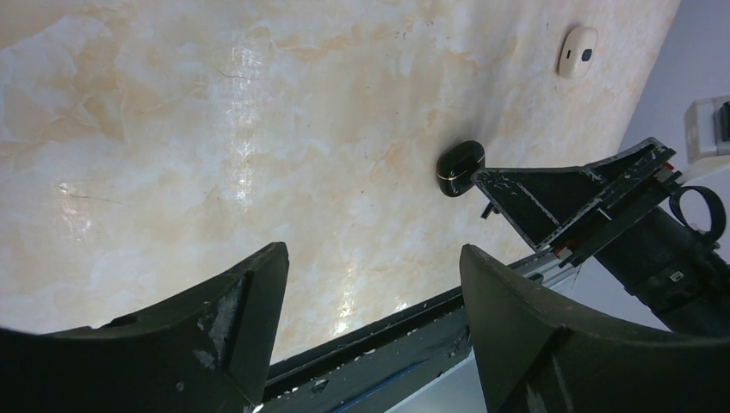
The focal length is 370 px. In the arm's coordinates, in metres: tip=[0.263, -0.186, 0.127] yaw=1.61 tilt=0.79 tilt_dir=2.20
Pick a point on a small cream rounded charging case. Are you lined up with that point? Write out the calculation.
Small cream rounded charging case: pixel (578, 46)
Where the gripper would land if lowered straight down: (252, 173)
Offset right in the picture: about 0.357 m
Offset up in the picture: about 0.060 m
Picture right, in the arm's axes = (cos(yaw), sin(yaw)) = (cos(1.61), sin(1.61)) = (-0.039, 0.999)
Picture up, in the arm's axes = (-sin(yaw), cos(yaw)) = (-0.999, -0.039)
Move = offset right * picture right + offset up * picture up = 0.357 * (-0.039, 0.999) + 0.060 * (-0.999, -0.039) = (-0.074, 0.354) m
New position = tip + move = (0.263, -0.186) + (-0.074, 0.354) = (0.189, 0.168) m
Length of the move = sqrt((-0.074)^2 + 0.354^2) = 0.362 m
Lined up (within 0.02 m)? 0.362 >= 0.02, so no
